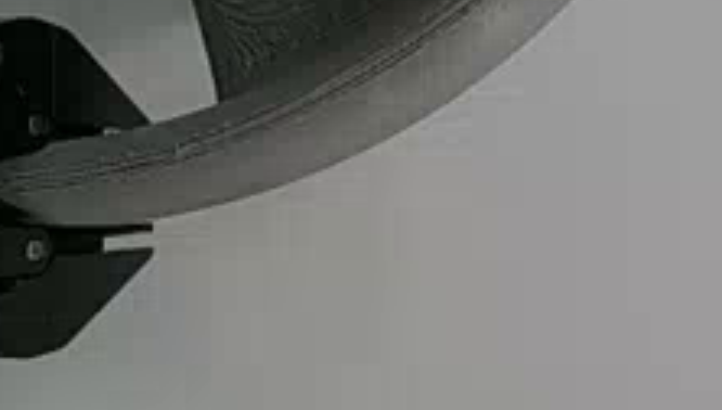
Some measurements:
In three-dimensional space, how far apart are the point at (456, 47) and the point at (291, 76)? Round it.
3 centimetres.
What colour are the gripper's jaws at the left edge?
The gripper's jaws are black.
Find the distance between the wheel located at (395, 99) and the camera. Round it.
11 centimetres.
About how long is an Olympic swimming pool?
50 metres
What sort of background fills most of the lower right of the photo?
A plain, light gray surface
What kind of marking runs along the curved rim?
Thin lines following the curve
Please report the distance between the lens and the point at (37, 317). Round it.
13 centimetres.
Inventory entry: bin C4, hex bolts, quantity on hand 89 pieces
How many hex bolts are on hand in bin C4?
There are 89 hex bolts on hand in bin C4.
